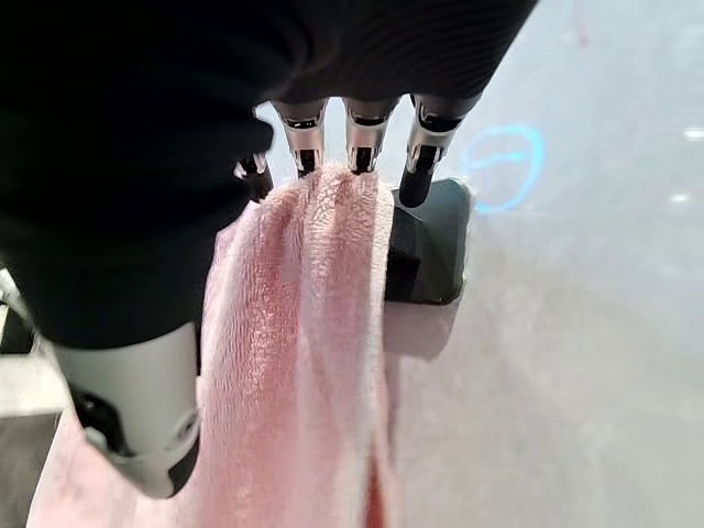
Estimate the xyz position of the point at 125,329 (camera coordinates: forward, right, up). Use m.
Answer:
(0.063, -0.038, -0.009)

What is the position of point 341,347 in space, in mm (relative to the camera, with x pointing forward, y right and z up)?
(164, 3, -32)

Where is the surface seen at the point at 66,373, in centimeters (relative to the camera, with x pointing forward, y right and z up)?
(6.7, -5.2, -1.8)

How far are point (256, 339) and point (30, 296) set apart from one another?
11.9 cm

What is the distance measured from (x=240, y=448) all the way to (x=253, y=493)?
21 mm

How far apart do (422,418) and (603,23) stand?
23.9 centimetres

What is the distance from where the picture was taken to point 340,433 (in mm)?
160

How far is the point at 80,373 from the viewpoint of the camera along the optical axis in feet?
0.214

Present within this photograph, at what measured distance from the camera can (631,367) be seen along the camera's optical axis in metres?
0.151

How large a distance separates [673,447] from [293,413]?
15.8cm

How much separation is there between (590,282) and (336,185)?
0.432 feet

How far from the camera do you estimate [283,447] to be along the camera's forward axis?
0.167m

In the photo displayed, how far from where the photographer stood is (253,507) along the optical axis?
0.540ft

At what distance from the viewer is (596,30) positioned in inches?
7.55

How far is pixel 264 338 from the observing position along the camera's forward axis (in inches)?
6.84

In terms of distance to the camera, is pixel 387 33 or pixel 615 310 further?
pixel 615 310

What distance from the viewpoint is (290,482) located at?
0.162 metres

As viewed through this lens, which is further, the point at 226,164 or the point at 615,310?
the point at 615,310

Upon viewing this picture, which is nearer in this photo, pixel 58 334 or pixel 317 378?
pixel 58 334

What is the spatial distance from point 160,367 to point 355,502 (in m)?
0.127

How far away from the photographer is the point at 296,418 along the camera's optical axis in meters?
0.167
